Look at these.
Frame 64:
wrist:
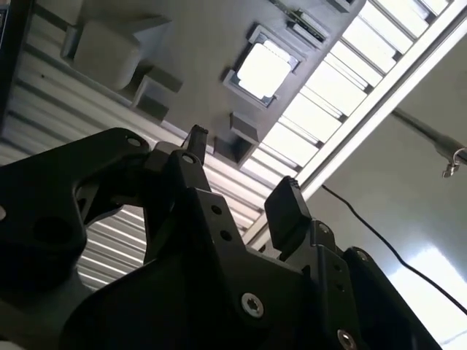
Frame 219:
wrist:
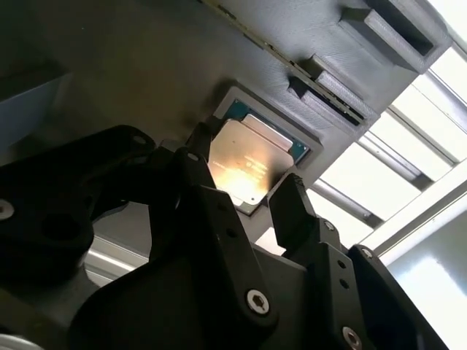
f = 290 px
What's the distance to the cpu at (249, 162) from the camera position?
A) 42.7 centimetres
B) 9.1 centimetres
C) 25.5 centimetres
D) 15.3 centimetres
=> D
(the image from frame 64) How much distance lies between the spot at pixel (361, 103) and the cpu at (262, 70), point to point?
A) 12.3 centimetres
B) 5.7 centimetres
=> A
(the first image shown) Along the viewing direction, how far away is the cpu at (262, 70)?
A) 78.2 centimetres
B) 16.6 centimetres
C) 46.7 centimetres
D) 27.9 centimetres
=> D
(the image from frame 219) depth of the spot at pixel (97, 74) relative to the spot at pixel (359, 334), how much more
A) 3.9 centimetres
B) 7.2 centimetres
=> B
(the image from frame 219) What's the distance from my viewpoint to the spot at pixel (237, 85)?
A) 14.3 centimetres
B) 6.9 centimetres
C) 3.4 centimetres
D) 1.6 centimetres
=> A
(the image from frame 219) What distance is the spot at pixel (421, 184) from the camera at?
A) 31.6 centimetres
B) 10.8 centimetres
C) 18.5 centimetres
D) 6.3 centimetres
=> C
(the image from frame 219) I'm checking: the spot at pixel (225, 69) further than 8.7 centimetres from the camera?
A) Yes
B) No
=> A
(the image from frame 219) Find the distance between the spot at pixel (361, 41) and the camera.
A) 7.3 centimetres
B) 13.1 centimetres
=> B
